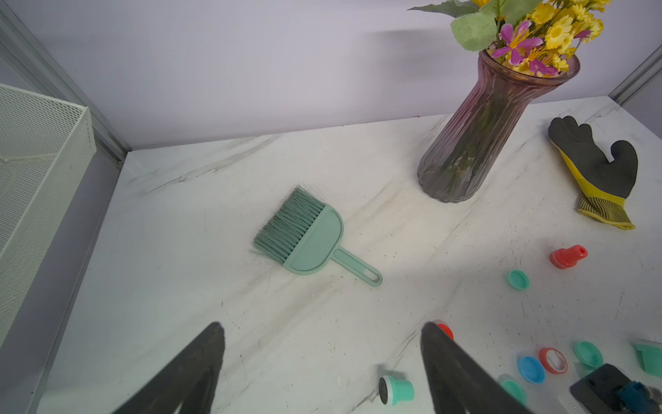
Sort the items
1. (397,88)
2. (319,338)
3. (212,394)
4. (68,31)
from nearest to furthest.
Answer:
(212,394) → (319,338) → (68,31) → (397,88)

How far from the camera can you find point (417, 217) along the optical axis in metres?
0.393

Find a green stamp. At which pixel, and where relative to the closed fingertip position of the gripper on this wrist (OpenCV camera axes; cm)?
(395, 390), offset (7.6, 14.1, 15.9)

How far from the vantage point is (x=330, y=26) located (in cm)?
37.6

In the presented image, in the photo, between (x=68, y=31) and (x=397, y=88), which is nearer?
(x=68, y=31)

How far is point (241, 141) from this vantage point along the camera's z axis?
48.1cm

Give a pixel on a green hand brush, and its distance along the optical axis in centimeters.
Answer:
[307, 240], 36.2 centimeters

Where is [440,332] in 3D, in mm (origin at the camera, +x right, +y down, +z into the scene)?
(42, 44, 84)

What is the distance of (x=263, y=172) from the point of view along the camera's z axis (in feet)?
1.443

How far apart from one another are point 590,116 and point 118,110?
39.17 inches

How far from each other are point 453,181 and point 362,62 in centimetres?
26.1

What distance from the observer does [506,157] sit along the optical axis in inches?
18.28

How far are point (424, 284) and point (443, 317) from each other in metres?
0.044

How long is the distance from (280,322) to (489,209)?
38.2 centimetres

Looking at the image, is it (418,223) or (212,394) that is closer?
(212,394)

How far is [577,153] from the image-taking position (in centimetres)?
43.9

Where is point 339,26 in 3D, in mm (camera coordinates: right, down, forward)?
(22, -271, 379)

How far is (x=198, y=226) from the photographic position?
1.253 feet

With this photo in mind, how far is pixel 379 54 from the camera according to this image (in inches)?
16.95
